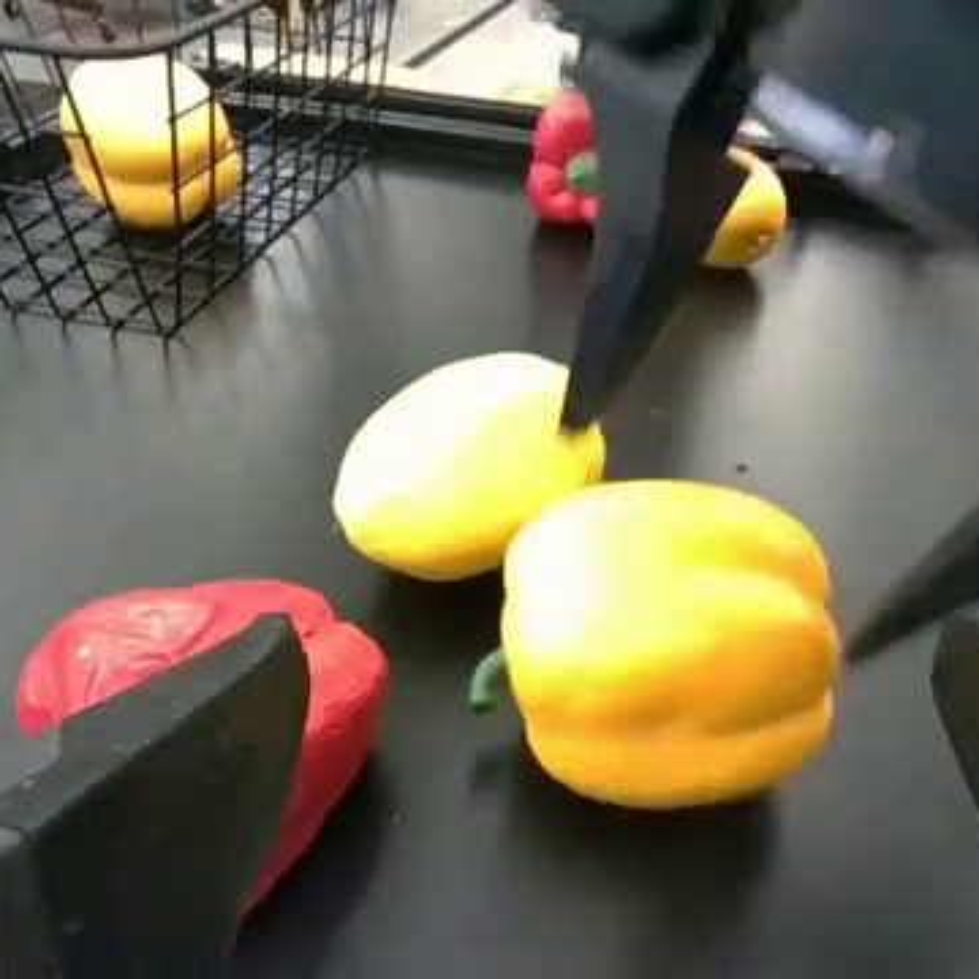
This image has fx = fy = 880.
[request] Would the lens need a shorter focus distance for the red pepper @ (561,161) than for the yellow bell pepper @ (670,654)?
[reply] No
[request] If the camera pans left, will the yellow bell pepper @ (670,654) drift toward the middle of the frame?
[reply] No
